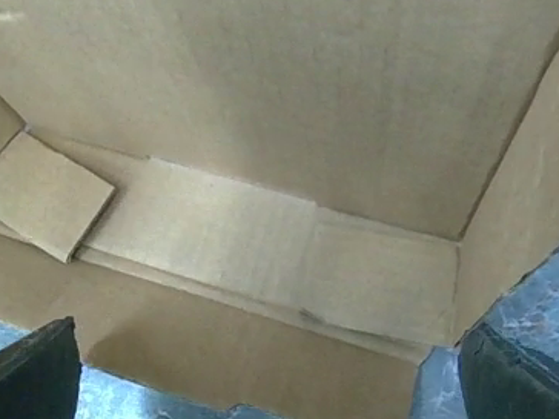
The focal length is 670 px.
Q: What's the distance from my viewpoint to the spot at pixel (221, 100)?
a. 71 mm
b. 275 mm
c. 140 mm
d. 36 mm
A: c
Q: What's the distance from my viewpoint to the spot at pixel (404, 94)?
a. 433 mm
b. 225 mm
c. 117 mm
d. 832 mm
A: c
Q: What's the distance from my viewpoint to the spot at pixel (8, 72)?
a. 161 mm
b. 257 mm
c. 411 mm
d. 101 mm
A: a
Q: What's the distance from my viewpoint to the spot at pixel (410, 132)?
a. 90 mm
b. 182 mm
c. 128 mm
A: c
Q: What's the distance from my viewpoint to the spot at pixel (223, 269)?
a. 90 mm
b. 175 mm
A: b
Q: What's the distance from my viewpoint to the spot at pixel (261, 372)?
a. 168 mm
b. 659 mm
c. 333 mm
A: a
